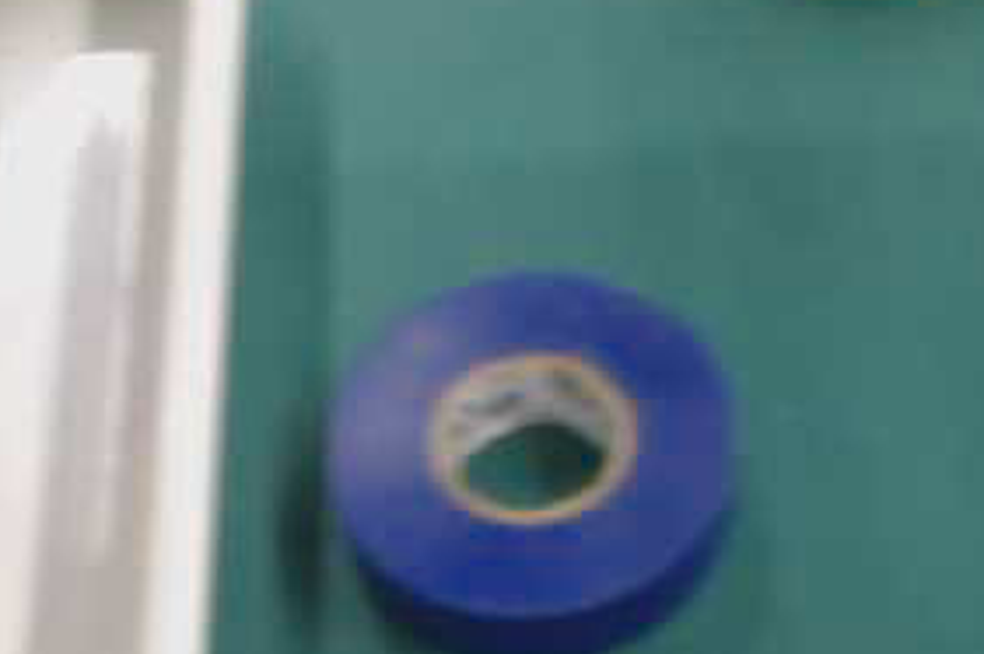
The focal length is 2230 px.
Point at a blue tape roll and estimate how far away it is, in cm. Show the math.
Location: (562, 582)
Edges: (330, 468), (730, 468)
Apparent size = 730 - 330 = 400 px
Physical size: about 7.3 cm
Depth = focal length * physical size / apparent size = 2230 * 7.3 / 400 = 40.7 cm
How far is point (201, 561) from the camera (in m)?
0.38
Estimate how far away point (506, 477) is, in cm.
42.4
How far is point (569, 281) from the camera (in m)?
0.42
